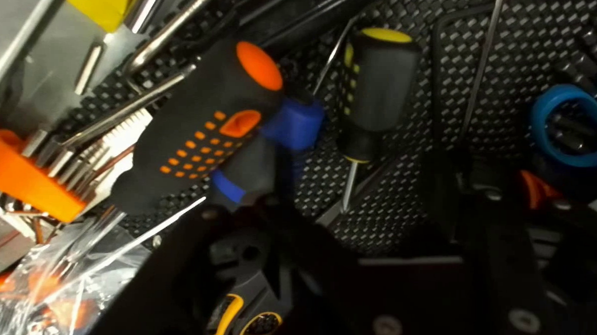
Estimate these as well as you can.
Comparing point (504, 301) with point (442, 142), the object at greater depth is point (442, 142).
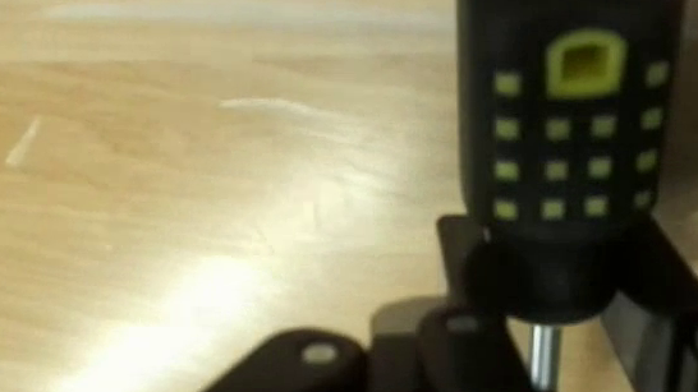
Comparing the screwdriver at (569, 129) with point (138, 19), the object at greater depth is point (138, 19).
